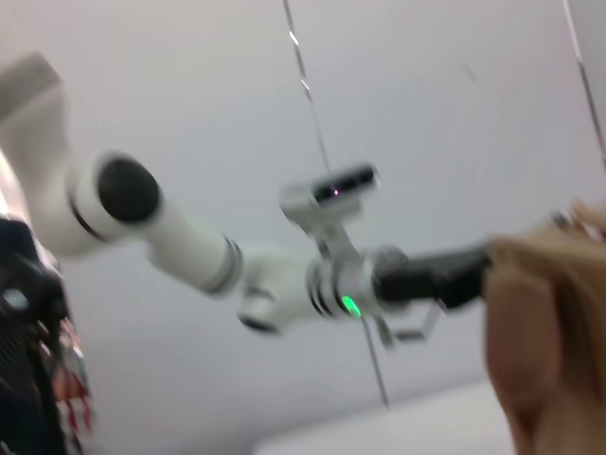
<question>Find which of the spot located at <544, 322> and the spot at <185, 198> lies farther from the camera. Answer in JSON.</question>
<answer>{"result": "spot at <185, 198>"}</answer>
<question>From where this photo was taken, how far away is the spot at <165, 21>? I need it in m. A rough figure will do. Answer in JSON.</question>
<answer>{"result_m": 0.79}</answer>
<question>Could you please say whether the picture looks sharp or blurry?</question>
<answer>It looks quite blurry.</answer>
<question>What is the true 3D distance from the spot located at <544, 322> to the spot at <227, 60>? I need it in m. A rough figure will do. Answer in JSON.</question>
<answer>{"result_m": 0.63}</answer>
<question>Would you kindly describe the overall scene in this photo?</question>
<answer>A white robot arm with dark joint caps reaches across the view in front of a pale wall, with a small camera-like device mounted near its end. A brown, tan object fills part of the right edge, and some dark and reddish items are partly visible at the left. A white surface can be seen near the bottom.</answer>
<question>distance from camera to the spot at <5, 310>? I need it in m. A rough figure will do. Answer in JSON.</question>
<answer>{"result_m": 1.35}</answer>
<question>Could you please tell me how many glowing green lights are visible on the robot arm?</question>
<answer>One green light</answer>
